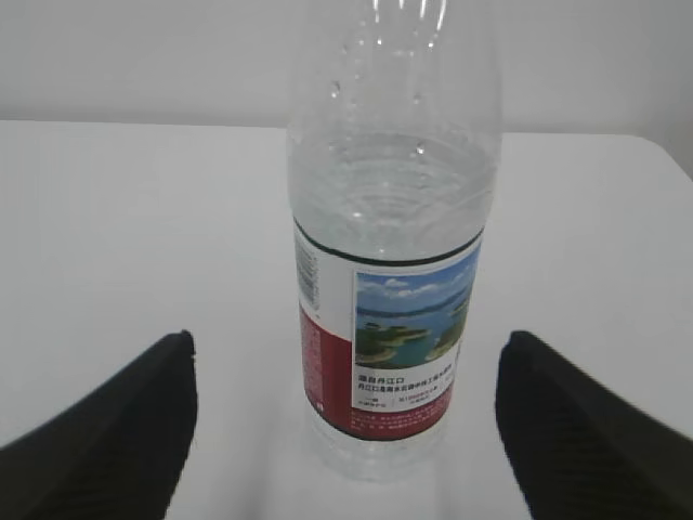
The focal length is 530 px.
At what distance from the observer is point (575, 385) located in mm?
89

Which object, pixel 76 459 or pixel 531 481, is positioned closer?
pixel 76 459

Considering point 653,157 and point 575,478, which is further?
point 653,157

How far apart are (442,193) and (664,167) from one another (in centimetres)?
37.0

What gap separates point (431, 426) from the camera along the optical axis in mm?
209

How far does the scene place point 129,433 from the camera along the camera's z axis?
0.08m

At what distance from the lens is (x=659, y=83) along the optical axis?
46.2 cm

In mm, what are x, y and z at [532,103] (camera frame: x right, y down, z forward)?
(163, -121, 477)

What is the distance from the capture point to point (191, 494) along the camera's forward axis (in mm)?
220

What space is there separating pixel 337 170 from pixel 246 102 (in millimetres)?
370

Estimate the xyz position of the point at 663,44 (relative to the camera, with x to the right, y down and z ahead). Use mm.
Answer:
(259, -160, 441)

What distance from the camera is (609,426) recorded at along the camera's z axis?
0.08 metres

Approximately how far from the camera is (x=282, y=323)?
295 mm

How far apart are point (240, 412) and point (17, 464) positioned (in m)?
0.19

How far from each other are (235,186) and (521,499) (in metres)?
0.28

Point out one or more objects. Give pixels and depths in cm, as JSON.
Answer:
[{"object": "bottle", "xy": [390, 272], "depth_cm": 15.2}]

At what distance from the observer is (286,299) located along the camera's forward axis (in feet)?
1.02

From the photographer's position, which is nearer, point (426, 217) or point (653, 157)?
point (426, 217)
